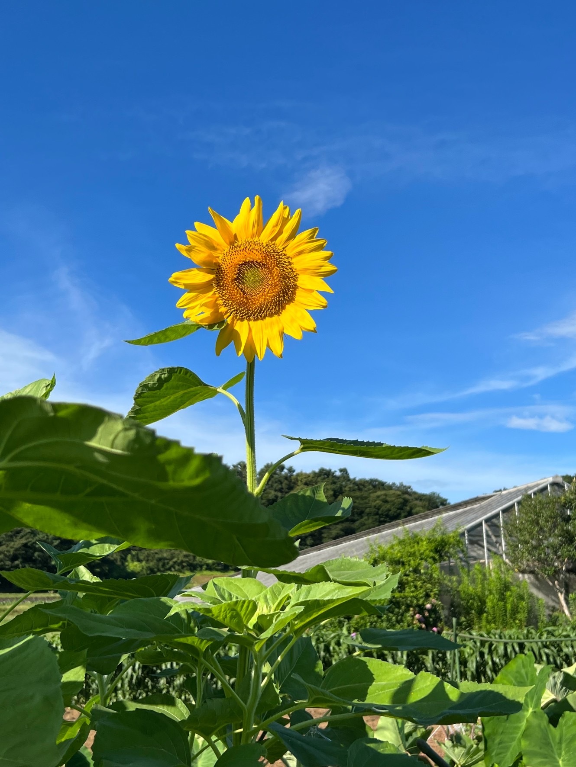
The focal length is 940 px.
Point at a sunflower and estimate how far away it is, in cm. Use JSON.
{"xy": [254, 277], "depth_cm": 106.0}
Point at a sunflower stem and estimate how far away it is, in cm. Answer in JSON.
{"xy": [250, 428], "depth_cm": 91.1}
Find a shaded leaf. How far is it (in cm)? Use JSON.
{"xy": [362, 448], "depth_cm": 85.7}
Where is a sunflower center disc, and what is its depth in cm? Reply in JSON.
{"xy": [255, 280], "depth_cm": 106.1}
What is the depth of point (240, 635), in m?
0.762
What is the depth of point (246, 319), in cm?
105.5
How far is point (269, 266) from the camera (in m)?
1.092
